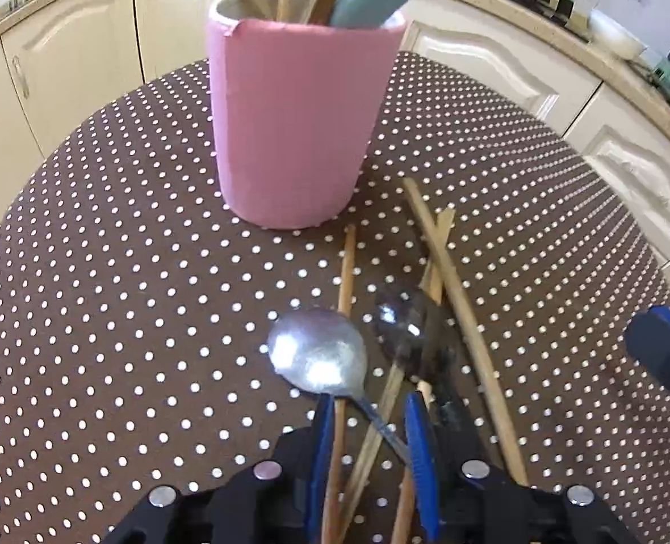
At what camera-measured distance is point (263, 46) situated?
9.5 cm

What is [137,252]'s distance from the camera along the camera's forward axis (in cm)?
15.8

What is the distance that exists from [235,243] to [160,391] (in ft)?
0.257

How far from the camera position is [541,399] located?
0.148m

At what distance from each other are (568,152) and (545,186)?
0.323ft

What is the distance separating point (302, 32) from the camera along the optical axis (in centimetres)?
9.3

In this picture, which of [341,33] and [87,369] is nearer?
[341,33]

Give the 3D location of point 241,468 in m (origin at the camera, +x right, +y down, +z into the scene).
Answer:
(-0.038, 0.074, 0.116)

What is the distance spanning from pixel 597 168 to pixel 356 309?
64.4 cm

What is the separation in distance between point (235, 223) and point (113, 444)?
12.1 cm

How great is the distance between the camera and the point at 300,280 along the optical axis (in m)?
0.162

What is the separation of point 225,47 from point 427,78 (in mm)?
259

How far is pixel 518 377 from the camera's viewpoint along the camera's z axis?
6.01 inches

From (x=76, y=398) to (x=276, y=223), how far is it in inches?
5.07

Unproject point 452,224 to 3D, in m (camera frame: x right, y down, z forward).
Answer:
(0.069, -0.029, 0.196)

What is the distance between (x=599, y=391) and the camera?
0.507ft

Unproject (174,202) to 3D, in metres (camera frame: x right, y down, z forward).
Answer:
(-0.089, -0.040, 0.176)

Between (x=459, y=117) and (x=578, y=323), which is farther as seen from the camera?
(x=459, y=117)

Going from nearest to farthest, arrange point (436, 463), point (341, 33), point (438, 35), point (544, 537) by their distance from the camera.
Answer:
point (544, 537), point (436, 463), point (341, 33), point (438, 35)

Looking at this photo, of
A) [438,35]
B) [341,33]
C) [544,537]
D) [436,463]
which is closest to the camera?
[544,537]

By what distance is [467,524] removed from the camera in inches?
2.15

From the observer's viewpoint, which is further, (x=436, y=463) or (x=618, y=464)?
(x=618, y=464)

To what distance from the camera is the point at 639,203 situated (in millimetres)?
495
